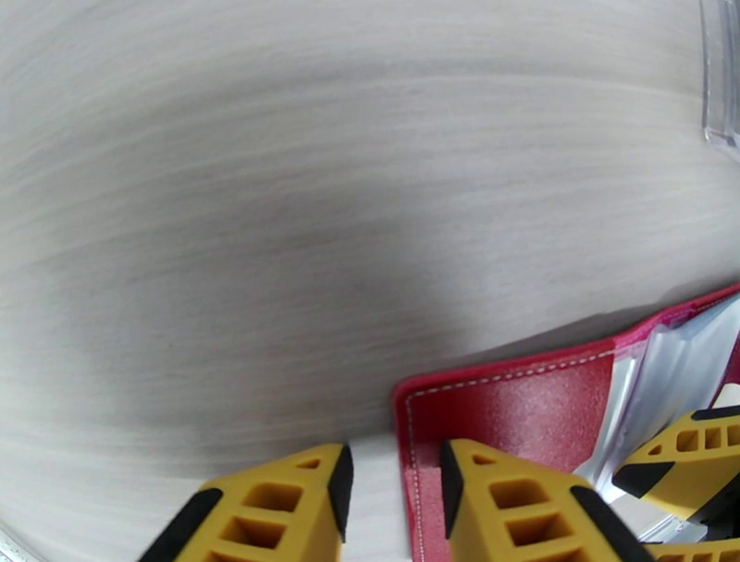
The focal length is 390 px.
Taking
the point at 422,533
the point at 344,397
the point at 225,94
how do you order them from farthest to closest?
the point at 422,533
the point at 344,397
the point at 225,94

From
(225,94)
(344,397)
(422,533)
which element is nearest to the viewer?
(225,94)

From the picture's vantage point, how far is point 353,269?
2.84 inches

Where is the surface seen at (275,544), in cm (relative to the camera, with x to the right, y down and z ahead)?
(-2.1, 5.2, 5.9)

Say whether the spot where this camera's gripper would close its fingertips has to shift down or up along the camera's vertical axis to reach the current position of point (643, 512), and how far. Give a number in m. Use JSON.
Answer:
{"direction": "down", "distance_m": 0.106}

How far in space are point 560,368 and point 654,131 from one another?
66mm

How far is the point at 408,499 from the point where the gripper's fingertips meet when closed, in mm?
18

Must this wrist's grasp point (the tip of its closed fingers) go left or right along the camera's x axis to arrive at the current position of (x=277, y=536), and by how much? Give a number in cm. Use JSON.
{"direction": "left", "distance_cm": 2.2}

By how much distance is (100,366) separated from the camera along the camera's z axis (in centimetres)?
6.9

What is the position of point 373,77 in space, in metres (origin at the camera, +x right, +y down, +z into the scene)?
(-0.001, -0.034, 0.060)

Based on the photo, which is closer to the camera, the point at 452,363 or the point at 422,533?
the point at 452,363

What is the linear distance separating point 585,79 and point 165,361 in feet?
0.356

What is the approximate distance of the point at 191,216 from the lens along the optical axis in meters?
0.063

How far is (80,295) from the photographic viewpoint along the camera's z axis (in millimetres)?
63

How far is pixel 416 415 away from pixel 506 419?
0.024 meters

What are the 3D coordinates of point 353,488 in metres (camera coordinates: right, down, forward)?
(-0.007, 0.058, 0.095)

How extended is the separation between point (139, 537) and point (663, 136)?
21.1 cm

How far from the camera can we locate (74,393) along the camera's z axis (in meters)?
0.070

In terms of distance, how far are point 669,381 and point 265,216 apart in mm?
131

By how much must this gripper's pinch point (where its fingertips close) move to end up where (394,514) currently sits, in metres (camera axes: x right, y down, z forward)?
(0.002, 0.025, 0.013)

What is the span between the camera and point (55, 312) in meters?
0.062

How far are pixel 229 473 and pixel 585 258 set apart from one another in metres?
0.104

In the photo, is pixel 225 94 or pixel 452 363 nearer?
pixel 225 94

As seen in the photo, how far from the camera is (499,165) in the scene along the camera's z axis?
70 millimetres

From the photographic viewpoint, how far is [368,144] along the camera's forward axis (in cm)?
6.4

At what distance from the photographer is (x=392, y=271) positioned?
7.4cm

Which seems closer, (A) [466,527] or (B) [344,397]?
(A) [466,527]
